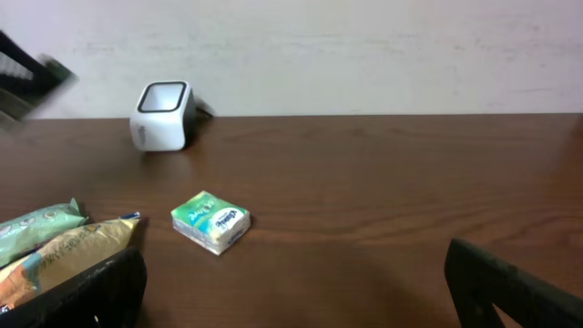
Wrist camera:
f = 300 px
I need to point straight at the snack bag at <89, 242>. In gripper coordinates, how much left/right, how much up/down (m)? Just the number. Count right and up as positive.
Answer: -0.19, -0.12
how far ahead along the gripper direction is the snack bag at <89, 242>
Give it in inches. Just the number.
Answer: 6
